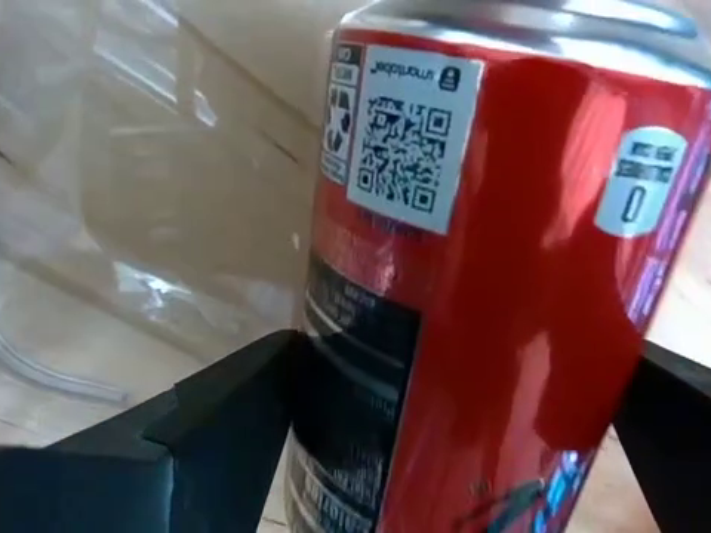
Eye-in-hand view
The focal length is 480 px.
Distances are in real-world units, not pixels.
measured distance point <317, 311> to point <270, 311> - 42 millimeters.
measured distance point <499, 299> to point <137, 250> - 86 millimeters.
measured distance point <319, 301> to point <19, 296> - 79 millimeters.
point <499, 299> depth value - 66 millimeters.
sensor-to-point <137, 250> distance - 116 millimeters.
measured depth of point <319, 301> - 84 millimeters.
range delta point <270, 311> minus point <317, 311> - 39 millimeters.
